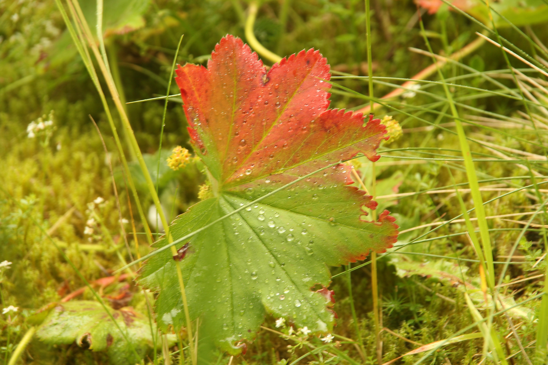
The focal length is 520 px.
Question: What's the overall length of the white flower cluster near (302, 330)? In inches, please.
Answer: 0.6in

